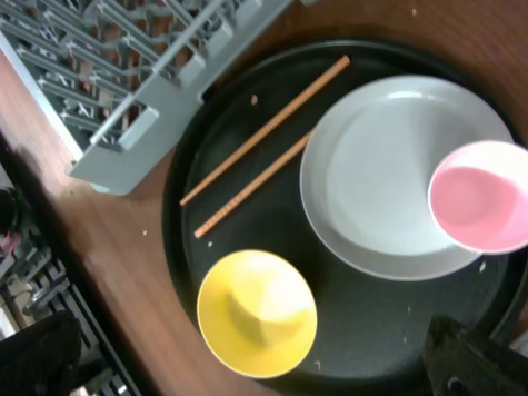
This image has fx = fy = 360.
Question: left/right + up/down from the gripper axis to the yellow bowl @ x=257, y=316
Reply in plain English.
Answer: The in-plane displacement from the gripper axis to the yellow bowl @ x=257, y=316 amounts to 6 millimeters right and 205 millimeters down.

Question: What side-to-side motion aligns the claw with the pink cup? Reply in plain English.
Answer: In the left-right direction, the pink cup is displaced from the claw by 184 millimeters right.

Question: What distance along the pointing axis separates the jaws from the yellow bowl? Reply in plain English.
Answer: Along the tool axis, the yellow bowl sits beyond the tool tip by 230 millimeters.

